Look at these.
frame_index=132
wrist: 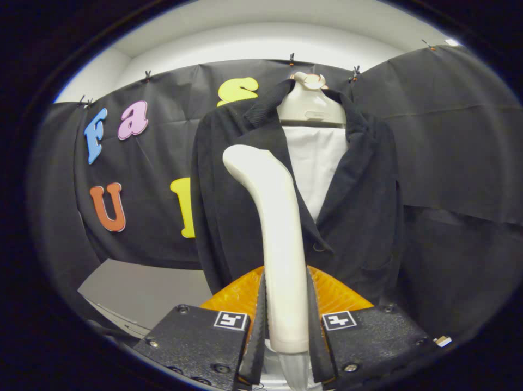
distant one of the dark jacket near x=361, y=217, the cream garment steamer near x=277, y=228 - the dark jacket
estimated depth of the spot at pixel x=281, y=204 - 127 mm
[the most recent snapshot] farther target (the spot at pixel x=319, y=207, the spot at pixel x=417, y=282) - the spot at pixel x=417, y=282
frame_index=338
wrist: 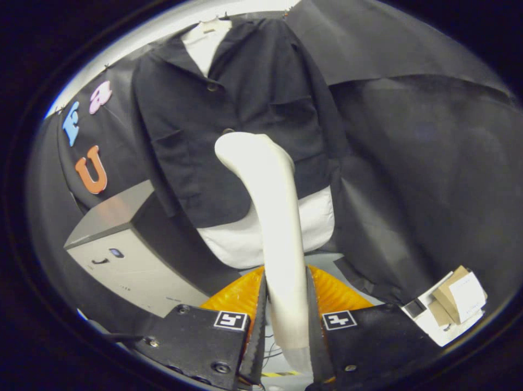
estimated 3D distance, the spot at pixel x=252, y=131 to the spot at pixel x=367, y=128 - 446 mm
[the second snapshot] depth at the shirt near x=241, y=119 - 303 mm
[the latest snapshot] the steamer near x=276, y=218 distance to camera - 127 mm
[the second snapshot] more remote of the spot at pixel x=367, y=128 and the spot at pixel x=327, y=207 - the spot at pixel x=367, y=128
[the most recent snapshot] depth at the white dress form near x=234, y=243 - 390 mm
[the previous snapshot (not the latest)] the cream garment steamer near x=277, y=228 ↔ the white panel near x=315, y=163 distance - 190 mm
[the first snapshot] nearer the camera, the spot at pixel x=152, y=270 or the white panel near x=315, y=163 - the white panel near x=315, y=163
